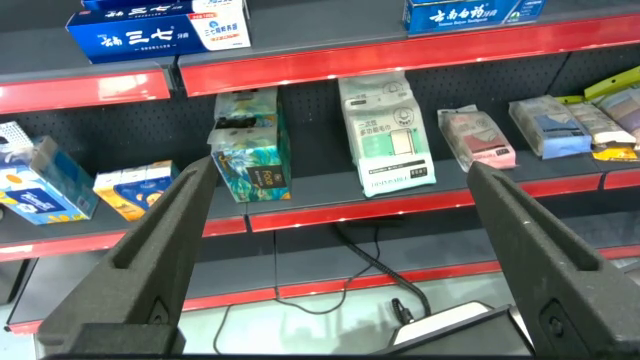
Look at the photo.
camera-nearest of the spot at 346,212 and the spot at 98,83:
spot at 98,83
the spot at 94,149 farther than the spot at 583,142 by (m):
0.13
distance between the spot at 186,85 and the spot at 94,149 (m):
0.66
true distance the spot at 620,116 to the spot at 583,142 (m):
0.17
measured depth of the spot at 620,116 (m):
0.85
the spot at 63,230 compared to the spot at 186,85, nearer:
spot at 186,85
the spot at 98,83–the spot at 346,212 distance (m):
0.53
